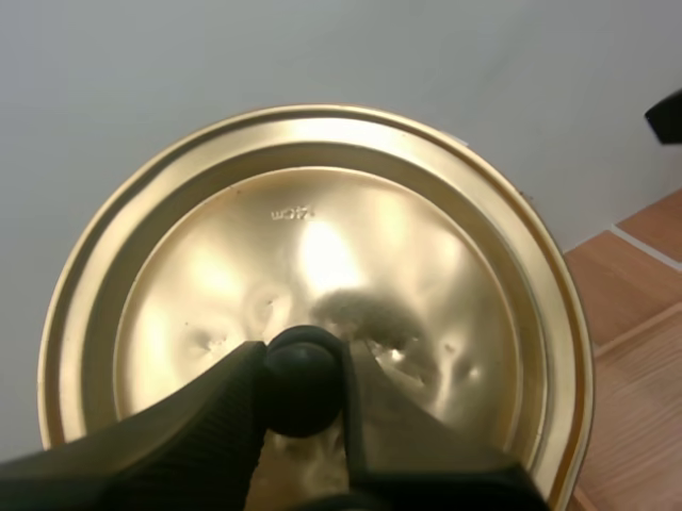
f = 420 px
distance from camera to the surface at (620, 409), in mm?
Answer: Estimated at 423 mm.
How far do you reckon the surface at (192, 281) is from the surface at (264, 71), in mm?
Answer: Around 226 mm.
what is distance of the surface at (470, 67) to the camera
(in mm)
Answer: The depth is 378 mm.
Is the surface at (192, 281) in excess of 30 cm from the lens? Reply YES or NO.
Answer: NO
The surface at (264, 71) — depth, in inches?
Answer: Depth: 12.4 in.
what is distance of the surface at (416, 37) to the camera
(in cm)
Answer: That's 34.5 cm.
